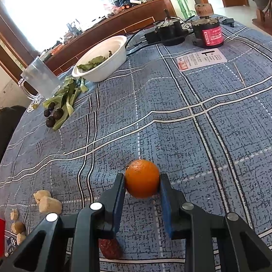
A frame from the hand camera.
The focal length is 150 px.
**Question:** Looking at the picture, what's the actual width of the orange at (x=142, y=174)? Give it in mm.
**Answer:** approximately 26 millimetres

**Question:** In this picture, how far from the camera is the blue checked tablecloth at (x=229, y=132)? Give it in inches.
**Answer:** approximately 5.1 inches

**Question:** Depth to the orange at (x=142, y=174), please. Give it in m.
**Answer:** approximately 0.108 metres

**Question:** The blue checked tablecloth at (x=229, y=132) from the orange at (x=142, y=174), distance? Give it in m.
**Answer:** approximately 0.094 metres

